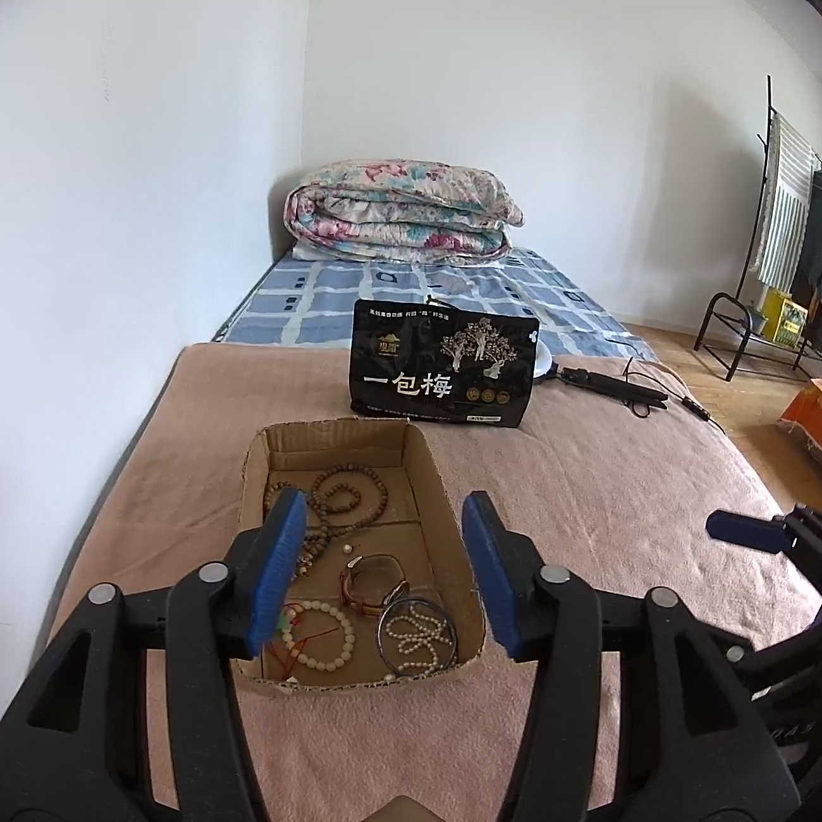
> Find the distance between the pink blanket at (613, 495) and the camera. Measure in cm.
roughly 40.7 centimeters
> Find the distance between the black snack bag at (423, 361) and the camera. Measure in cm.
roughly 48.4 centimeters
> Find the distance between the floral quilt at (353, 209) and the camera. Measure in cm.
roughly 106.6 centimeters
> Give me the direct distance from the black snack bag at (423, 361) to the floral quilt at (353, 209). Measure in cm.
roughly 79.0 centimeters
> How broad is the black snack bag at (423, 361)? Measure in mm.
roughly 147 millimeters
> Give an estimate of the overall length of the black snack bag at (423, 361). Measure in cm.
roughly 23.4 centimeters
